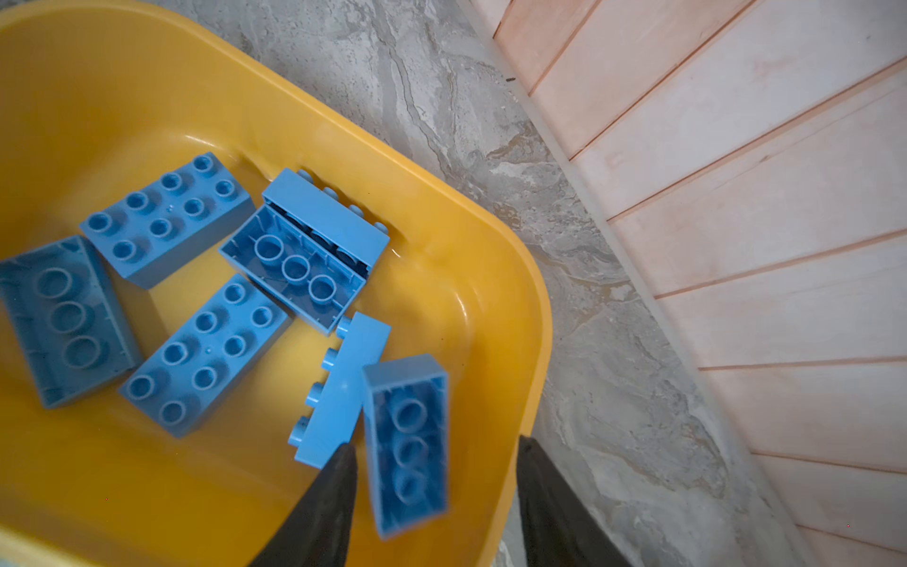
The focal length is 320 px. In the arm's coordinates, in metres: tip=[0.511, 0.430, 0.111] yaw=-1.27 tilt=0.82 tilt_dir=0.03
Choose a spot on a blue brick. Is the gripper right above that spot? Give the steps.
Blue brick: pixel (187, 376)
Where the gripper would land: (401, 439)
Gap right in the picture ≈ -0.090 m
Gap up in the picture ≈ 0.024 m
Picture right, in the arm's axes = (cos(yaw), sin(yaw)) = (cos(-1.27), sin(-1.27)) = (0.296, -0.955)
Picture up, in the arm's axes = (-sin(yaw), cos(yaw)) = (0.955, 0.296)
Move = gap right × picture right + gap up × picture up = -0.090 × (0.296, -0.955) + 0.024 × (0.955, 0.296) = (-0.004, 0.093) m
New position = tip + move = (0.511, 0.430) + (-0.004, 0.093) = (0.507, 0.523) m
Distance to move = √((-0.004)² + 0.093²) = 0.093 m
Lined up (within 0.02 m)? 0.093 ≥ 0.02, so no
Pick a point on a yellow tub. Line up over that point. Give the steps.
Yellow tub: pixel (127, 93)
Where the gripper would land: (401, 439)
Gap right in the picture ≈ -0.132 m
Gap up in the picture ≈ 0.142 m
Picture right, in the arm's axes = (cos(yaw), sin(yaw)) = (cos(-1.27), sin(-1.27)) = (0.296, -0.955)
Picture up, in the arm's axes = (-sin(yaw), cos(yaw)) = (0.955, 0.296)
Move = gap right × picture right + gap up × picture up = -0.132 × (0.296, -0.955) + 0.142 × (0.955, 0.296) = (0.097, 0.168) m
New position = tip + move = (0.511, 0.430) + (0.097, 0.168) = (0.608, 0.598) m
Distance to move = √(0.097² + 0.168²) = 0.194 m
Lined up already (within 0.02 m)? 0.194 ≥ 0.02, so no
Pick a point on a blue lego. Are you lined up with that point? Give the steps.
Blue lego: pixel (171, 219)
Where the gripper would land: (401, 439)
Gap right in the picture ≈ -0.109 m
Gap up in the picture ≈ 0.091 m
Picture right, in the arm's axes = (cos(yaw), sin(yaw)) = (cos(-1.27), sin(-1.27)) = (0.296, -0.955)
Picture up, in the arm's axes = (-sin(yaw), cos(yaw)) = (0.955, 0.296)
Move = gap right × picture right + gap up × picture up = -0.109 × (0.296, -0.955) + 0.091 × (0.955, 0.296) = (0.055, 0.131) m
New position = tip + move = (0.511, 0.430) + (0.055, 0.131) = (0.566, 0.561) m
Distance to move = √(0.055² + 0.131²) = 0.142 m
Lined up (within 0.02 m)? 0.142 ≥ 0.02, so no
